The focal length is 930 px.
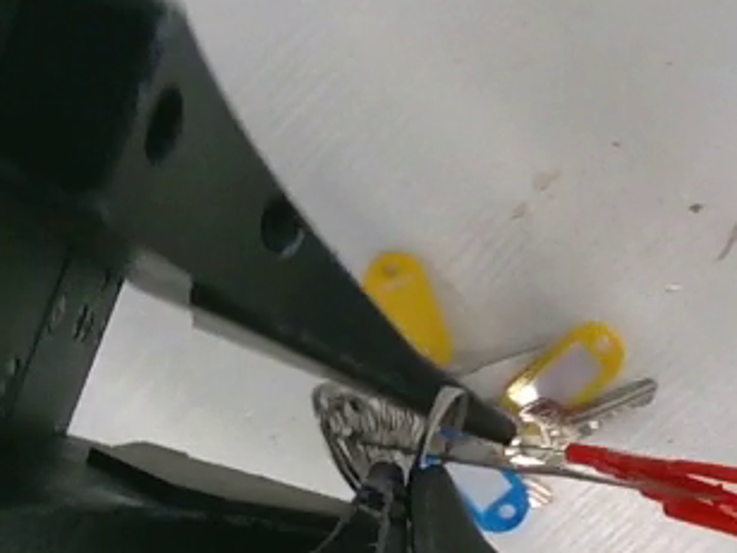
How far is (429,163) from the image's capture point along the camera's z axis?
335mm

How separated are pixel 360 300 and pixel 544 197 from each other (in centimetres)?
20.1

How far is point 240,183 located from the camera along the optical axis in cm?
11.2

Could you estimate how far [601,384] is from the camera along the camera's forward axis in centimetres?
32.0

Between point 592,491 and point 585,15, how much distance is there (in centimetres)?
16.6

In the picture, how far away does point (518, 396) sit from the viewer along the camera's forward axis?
32.3cm

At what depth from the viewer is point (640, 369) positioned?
319mm

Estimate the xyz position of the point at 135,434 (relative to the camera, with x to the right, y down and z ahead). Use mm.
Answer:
(-85, 58, 341)

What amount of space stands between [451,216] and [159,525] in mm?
231

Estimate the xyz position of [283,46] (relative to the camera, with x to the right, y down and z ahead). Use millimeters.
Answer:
(-30, -81, 346)

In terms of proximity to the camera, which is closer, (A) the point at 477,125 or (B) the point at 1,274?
(B) the point at 1,274

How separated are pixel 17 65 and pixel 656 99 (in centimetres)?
27.6

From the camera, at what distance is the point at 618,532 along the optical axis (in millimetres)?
314

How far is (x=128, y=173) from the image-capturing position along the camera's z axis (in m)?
0.088

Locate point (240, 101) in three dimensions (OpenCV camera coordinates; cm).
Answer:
(-4.6, -6.2, 34.6)

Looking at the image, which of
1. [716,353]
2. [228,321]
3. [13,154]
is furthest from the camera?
[716,353]

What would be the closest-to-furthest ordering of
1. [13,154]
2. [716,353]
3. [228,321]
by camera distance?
1. [13,154]
2. [228,321]
3. [716,353]

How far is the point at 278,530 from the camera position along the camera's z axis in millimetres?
133

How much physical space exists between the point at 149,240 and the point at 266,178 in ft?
0.078

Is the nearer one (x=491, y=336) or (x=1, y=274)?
(x=1, y=274)

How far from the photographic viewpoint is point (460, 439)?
16.5 cm

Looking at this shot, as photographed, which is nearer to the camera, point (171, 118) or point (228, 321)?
point (171, 118)

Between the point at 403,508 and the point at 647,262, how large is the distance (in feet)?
0.733
